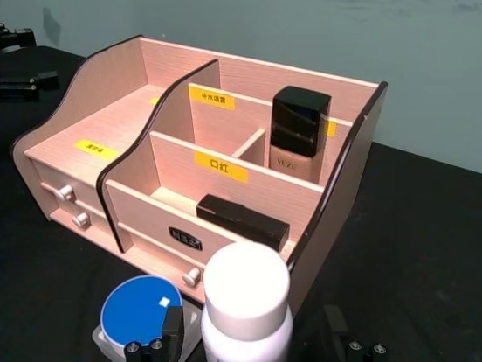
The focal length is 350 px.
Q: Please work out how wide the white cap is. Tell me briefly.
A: Something like 3.4 cm.
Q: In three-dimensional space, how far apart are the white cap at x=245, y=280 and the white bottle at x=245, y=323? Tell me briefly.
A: Estimated: 1.7 cm.
